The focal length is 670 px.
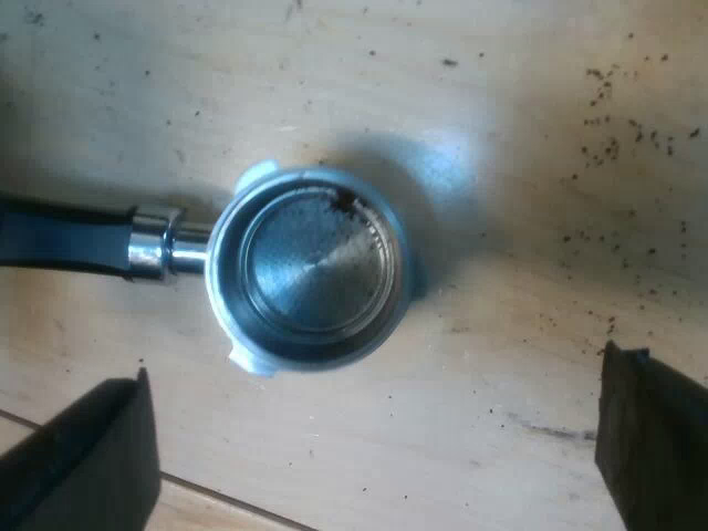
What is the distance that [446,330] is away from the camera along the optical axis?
22.7 centimetres

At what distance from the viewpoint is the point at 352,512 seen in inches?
9.83

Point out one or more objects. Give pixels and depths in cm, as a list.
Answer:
- table [498, 441]: 23.1 cm
- holder [314, 272]: 23.0 cm

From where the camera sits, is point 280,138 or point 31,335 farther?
point 31,335

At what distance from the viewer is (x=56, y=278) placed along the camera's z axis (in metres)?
0.259

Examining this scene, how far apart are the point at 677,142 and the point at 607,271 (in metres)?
0.043

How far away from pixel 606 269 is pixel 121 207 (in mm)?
168

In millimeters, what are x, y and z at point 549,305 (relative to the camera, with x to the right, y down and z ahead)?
(59, 9, 217)

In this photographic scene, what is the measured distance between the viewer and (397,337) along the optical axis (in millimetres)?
232

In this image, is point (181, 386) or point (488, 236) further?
point (181, 386)

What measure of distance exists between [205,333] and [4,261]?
2.81 inches

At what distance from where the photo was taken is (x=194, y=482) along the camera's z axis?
263mm

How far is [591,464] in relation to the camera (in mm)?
225

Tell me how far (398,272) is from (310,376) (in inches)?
2.06

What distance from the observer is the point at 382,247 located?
22.4 centimetres

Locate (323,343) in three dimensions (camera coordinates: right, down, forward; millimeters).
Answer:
(-14, 22, 230)

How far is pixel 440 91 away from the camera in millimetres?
211
